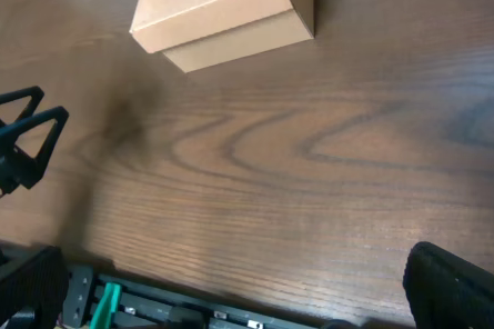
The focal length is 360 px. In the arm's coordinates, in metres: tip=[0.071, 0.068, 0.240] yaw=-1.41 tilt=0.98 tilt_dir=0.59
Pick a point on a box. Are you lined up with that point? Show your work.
Box: at (227, 2)
Spot straight below the gripper: (396, 292)
Offset right in the image ≈ -0.101 m
Offset up in the image ≈ 0.273 m
Image right, in the arm's axes = (cos(yaw), sin(yaw)) = (cos(-1.41), sin(-1.41)) = (0.160, -0.987)
Image up, in the arm's axes = (-sin(yaw), cos(yaw)) = (0.987, 0.160)
Move = offset right · image right + offset up · image up = -0.101 · (0.160, -0.987) + 0.273 · (0.987, 0.160) = (0.253, 0.143) m
Target = tip + move = (0.071, 0.068) + (0.253, 0.143) = (0.324, 0.211) m
Length of the move = √(0.253² + 0.143²) = 0.291 m
Lined up (within 0.02 m)? 0.291 ≥ 0.02, so no
